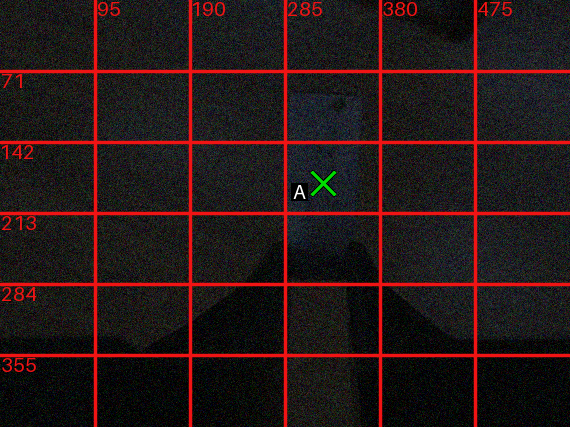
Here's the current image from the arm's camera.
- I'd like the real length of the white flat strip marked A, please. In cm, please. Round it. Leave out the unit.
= 5
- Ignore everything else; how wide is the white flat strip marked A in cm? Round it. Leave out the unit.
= 2
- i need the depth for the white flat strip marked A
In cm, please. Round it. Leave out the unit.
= 14
